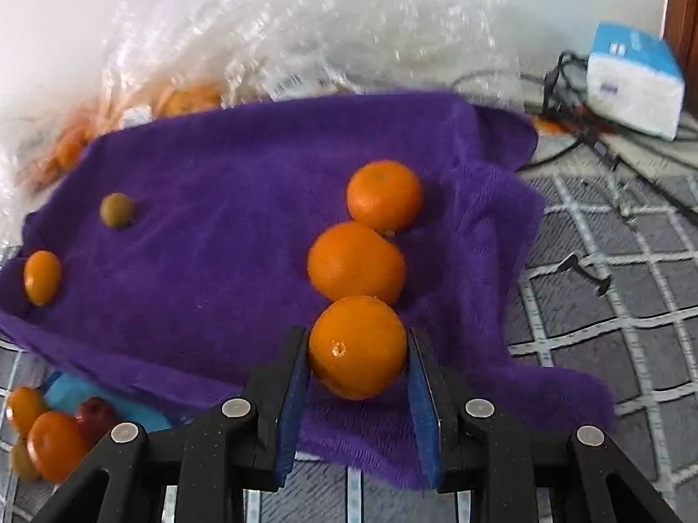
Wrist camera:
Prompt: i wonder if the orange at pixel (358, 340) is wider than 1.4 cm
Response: yep

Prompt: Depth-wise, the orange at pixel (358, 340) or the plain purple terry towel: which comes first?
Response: orange

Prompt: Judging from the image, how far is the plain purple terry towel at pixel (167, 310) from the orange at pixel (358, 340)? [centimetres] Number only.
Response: 14

